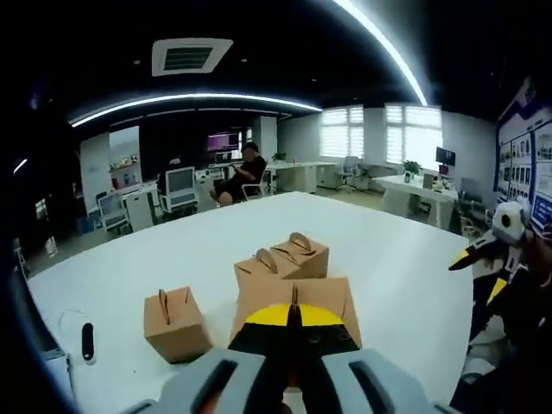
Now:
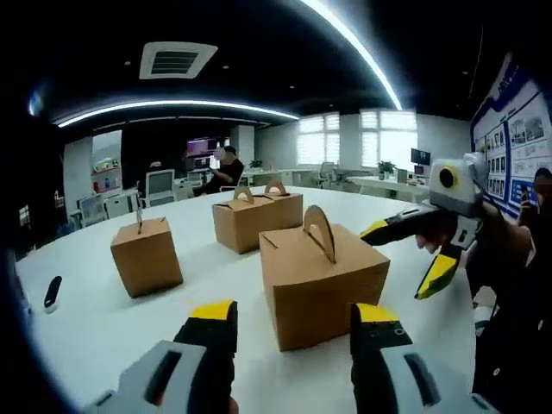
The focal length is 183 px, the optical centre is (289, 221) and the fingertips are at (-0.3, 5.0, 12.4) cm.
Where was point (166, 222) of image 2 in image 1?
[192, 300]
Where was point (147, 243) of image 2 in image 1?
[178, 333]
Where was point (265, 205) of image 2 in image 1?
[289, 274]
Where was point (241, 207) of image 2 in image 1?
[265, 276]
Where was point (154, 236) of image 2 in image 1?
[185, 328]
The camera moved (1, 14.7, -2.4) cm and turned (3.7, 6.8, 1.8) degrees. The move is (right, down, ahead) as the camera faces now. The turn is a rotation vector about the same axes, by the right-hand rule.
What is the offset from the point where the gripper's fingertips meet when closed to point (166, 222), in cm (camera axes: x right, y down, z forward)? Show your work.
Same point in image 1: (192, 300)
Lens distortion: too large to triangulate
Depth: about 22.9 cm
Right of the camera: about -18.5 cm
Down from the camera: about 0.2 cm
From the fingertips = (right, down, depth) - fingertips = (-18.5, 0.2, 22.9) - (-0.3, 5.0, 12.4) = (-18.2, -4.8, 10.5) cm
Is that point where the fingertips would close? no
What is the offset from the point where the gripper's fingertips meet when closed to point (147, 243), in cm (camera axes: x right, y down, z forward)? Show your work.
Same point in image 1: (178, 333)
Lens distortion: too large to triangulate
Depth: about 18.1 cm
Right of the camera: about -18.4 cm
Down from the camera: about 2.8 cm
From the fingertips = (right, down, depth) - fingertips = (-18.4, 2.8, 18.1) - (-0.3, 5.0, 12.4) = (-18.1, -2.2, 5.7) cm
Is that point where the fingertips would close? no
